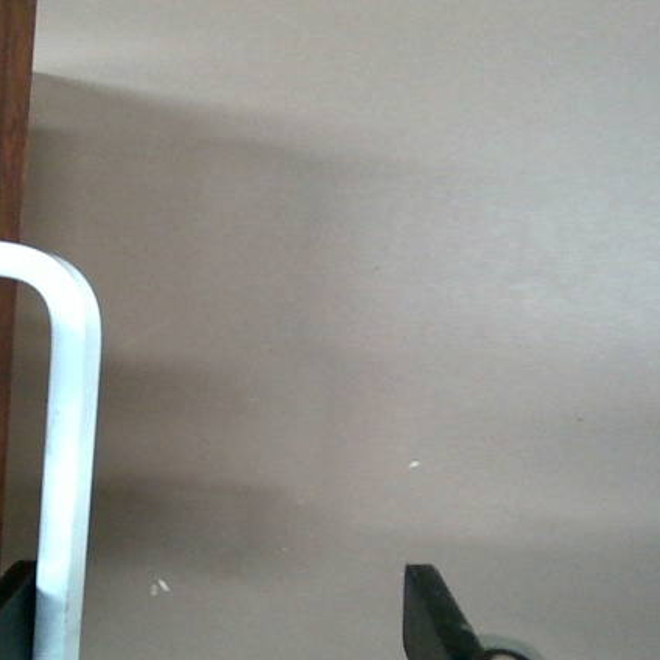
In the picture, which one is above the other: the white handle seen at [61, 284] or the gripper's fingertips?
The white handle seen at [61, 284].
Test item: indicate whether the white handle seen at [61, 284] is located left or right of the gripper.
Left.
